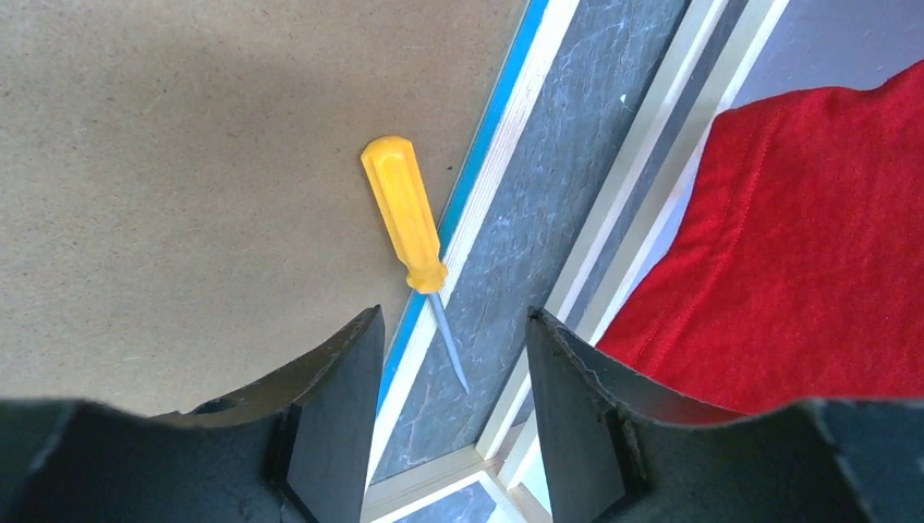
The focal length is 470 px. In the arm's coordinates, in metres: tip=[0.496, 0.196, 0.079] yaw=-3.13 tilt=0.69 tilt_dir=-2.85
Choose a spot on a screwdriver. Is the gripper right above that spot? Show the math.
Screwdriver: at (389, 160)
Spot straight below the gripper: (366, 233)
Gap right in the image ≈ 0.005 m
Gap up in the image ≈ 0.035 m
Image right, in the arm's axes = (cos(yaw), sin(yaw)) = (cos(-3.13), sin(-3.13)) = (-1.000, -0.012)
Image up, in the arm's axes = (-sin(yaw), cos(yaw)) = (0.012, -1.000)
Move = gap right * image right + gap up * image up = 0.005 * (-1.000, -0.012) + 0.035 * (0.012, -1.000) = (-0.005, -0.035) m
Target = tip + move = (0.496, 0.196) + (-0.005, -0.035) = (0.491, 0.161) m
Distance to move = sqrt((-0.005)^2 + (-0.035)^2) = 0.035 m
Lined up (within 0.02 m)? 0.035 >= 0.02, so no
